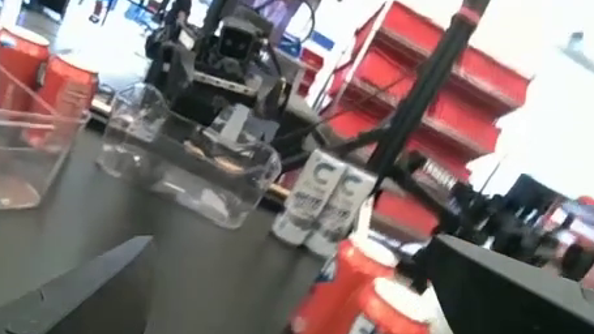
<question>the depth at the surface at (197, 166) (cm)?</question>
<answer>58.3 cm</answer>
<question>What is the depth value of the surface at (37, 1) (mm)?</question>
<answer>4017 mm</answer>
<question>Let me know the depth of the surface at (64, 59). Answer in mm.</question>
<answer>481 mm</answer>
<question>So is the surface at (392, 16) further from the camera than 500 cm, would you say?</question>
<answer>no</answer>
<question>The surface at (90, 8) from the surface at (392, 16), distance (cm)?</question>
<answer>300.0 cm</answer>
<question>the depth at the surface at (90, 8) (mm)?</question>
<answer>4070 mm</answer>
